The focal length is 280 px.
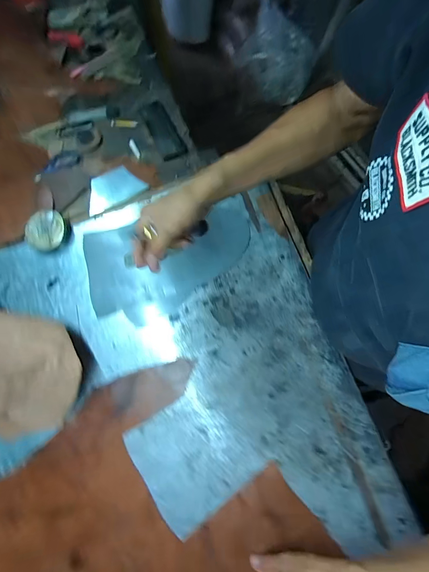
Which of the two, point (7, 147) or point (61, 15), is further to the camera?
point (61, 15)

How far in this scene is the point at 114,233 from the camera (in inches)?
21.26

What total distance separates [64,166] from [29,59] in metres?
0.292

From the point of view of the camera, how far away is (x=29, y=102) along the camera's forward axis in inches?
26.60

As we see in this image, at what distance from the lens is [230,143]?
71.44 inches

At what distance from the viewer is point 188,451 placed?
1.490 feet

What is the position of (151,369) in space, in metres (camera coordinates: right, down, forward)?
(-0.108, 0.143, 0.489)

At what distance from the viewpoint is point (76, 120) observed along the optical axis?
2.073ft

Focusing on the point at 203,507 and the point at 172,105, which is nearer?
the point at 203,507

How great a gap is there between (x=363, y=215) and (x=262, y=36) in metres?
1.555

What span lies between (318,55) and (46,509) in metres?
1.928

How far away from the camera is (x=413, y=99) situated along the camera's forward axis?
22.4cm

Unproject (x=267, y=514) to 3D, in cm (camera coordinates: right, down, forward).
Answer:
(7.9, 34.4, 42.9)

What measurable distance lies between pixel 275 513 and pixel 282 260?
39.7cm

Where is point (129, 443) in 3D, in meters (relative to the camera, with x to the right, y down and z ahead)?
(-0.136, 0.253, 0.458)

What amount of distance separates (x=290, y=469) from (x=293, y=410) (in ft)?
0.282

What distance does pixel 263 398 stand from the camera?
0.466 m

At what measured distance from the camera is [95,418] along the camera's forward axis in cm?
46.3

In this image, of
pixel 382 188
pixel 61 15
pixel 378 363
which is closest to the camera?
pixel 382 188

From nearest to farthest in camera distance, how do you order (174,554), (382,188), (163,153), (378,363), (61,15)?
(382,188)
(378,363)
(174,554)
(163,153)
(61,15)

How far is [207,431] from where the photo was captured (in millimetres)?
459

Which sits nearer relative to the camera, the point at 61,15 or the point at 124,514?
the point at 124,514

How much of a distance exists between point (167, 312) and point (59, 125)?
1.619 ft
